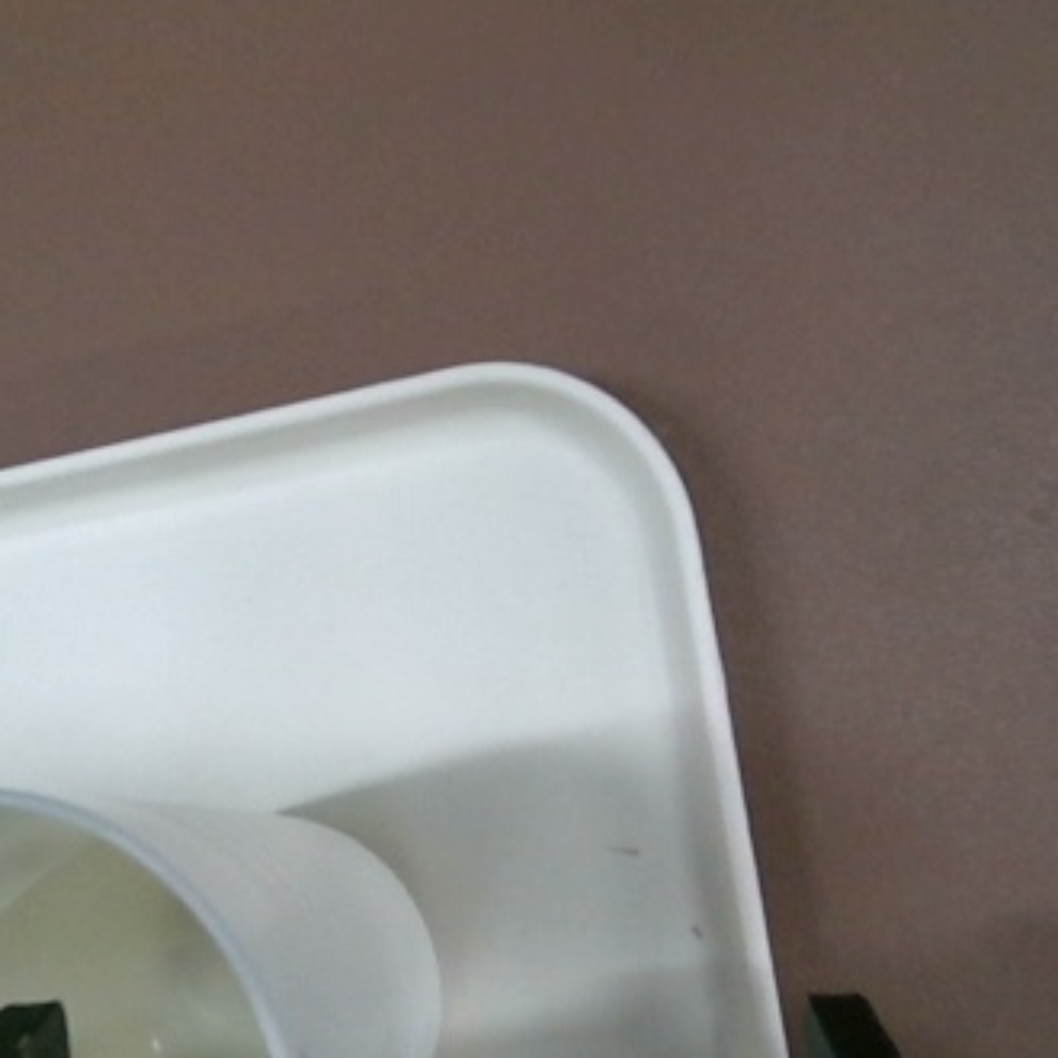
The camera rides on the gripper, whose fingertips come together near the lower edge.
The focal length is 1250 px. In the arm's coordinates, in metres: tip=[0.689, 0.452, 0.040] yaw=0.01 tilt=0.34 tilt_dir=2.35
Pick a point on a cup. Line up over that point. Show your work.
Cup: pixel (242, 969)
Spot straight below the gripper: (436, 1017)
Gap right in the picture: about -0.009 m
Gap up in the picture: about 0.014 m
Picture right, in the arm's axes = (cos(yaw), sin(yaw)) = (cos(0.01), sin(0.01)) = (1.000, 0.010)
Picture up, in the arm's axes = (-sin(yaw), cos(yaw)) = (-0.010, 1.000)
Move = gap right * picture right + gap up * picture up = -0.009 * (1.000, 0.010) + 0.014 * (-0.010, 1.000) = (-0.009, 0.014) m
Target = tip + move = (0.689, 0.452) + (-0.009, 0.014) = (0.680, 0.466) m
Length of the move = sqrt((-0.009)^2 + 0.014^2) = 0.017 m
Already lined up (within 0.02 m)? 0.017 < 0.02, so yes
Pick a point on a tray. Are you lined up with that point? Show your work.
Tray: pixel (392, 610)
Spot straight below the gripper: (436, 1017)
Gap right in the picture: about -0.017 m
Gap up in the picture: about 0.058 m
Picture right, in the arm's axes = (cos(yaw), sin(yaw)) = (cos(0.01), sin(0.01)) = (1.000, 0.010)
Picture up, in the arm's axes = (-sin(yaw), cos(yaw)) = (-0.010, 1.000)
Move = gap right * picture right + gap up * picture up = -0.017 * (1.000, 0.010) + 0.058 * (-0.010, 1.000) = (-0.018, 0.058) m
Target = tip + move = (0.689, 0.452) + (-0.018, 0.058) = (0.671, 0.510) m
Length of the move = sqrt((-0.018)^2 + 0.058^2) = 0.061 m
Lined up (within 0.02 m)? 0.061 >= 0.02, so no
